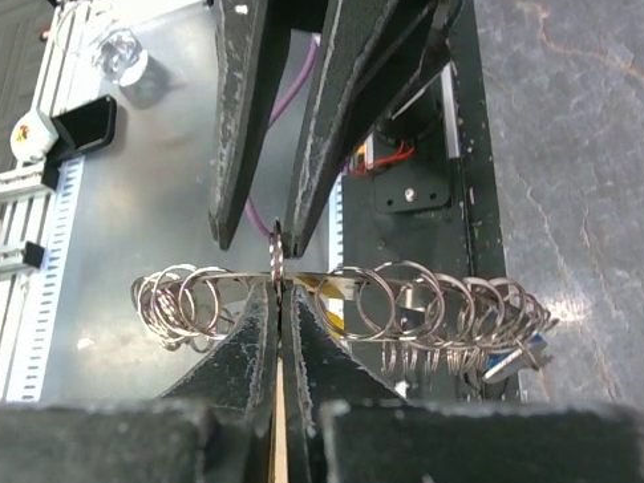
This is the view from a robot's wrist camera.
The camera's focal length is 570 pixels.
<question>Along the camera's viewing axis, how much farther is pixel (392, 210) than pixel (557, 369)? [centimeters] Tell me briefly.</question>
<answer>Depth difference is 8.4 cm.</answer>
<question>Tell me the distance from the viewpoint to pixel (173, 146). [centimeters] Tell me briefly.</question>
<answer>67.7 cm or so.</answer>
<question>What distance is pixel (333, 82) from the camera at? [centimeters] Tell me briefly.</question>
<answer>Approximately 12.3 cm.</answer>
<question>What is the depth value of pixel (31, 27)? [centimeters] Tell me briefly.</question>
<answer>Roughly 233.0 cm.</answer>
